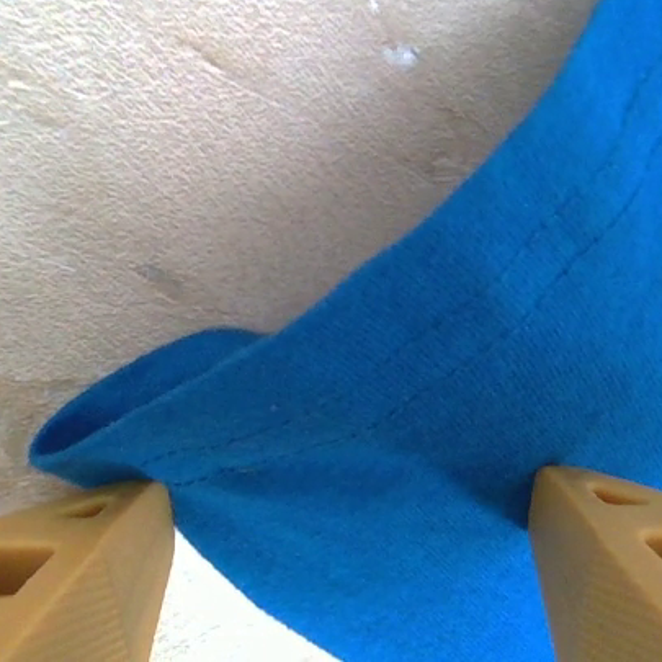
to point at the t-shirt at 607,254 how must the gripper move in left right and up down
In millimeters, please. No need to be exact. Number only. Use signs: + is right and down.
(38, -33)
I need the approach-axis distance from the fingertips to the t-shirt at 607,254. In millimeters, please. No need to be exact. Number only.
15
